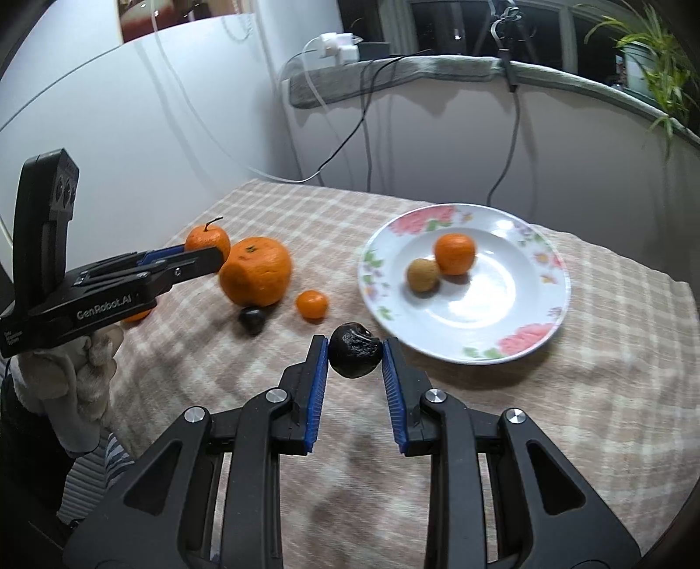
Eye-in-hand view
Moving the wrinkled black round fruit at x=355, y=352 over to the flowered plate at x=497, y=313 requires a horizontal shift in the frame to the right.
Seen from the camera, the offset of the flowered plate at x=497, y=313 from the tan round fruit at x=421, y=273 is 2.4 inches right, 1.2 inches down and 0.8 inches back.
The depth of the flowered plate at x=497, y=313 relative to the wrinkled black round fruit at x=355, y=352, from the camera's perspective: farther.
